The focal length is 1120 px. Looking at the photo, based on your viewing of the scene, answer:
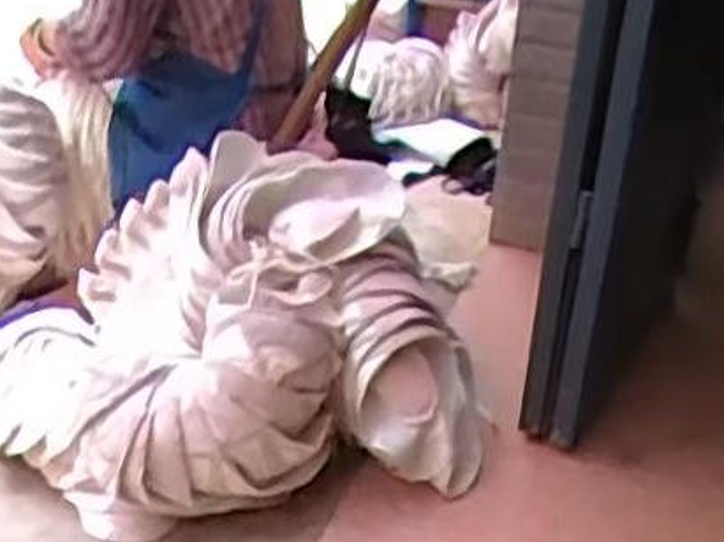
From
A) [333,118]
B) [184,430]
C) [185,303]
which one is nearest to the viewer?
[184,430]

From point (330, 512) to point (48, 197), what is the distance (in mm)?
672

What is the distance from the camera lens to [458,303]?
7.238 ft

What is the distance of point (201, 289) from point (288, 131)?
612 mm

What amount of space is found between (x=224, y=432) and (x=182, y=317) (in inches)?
8.10

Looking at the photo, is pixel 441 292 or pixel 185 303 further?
pixel 441 292

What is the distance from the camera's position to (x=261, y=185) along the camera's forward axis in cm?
153.6

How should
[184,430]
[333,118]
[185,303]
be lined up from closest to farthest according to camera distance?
[184,430]
[185,303]
[333,118]

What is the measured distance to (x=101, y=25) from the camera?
5.377ft

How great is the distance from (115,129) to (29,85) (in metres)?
0.275

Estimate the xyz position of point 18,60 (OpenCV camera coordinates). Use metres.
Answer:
(-0.597, -0.366, 1.958)

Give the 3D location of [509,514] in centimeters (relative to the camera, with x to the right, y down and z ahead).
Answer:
(19.6, 32.3, 147.1)

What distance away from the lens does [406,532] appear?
144.8 cm

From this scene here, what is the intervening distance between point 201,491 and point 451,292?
0.936m

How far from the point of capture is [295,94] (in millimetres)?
1968

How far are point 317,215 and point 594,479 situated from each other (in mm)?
540

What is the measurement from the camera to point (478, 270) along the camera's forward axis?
2223 millimetres

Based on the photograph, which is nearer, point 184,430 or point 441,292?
point 184,430

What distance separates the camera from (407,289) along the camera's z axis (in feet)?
5.078

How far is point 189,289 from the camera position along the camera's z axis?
1.486m

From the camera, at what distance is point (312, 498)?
150.7 centimetres

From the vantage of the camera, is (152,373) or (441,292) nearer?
(152,373)

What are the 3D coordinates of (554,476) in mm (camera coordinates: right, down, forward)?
(270, 289, 1565)
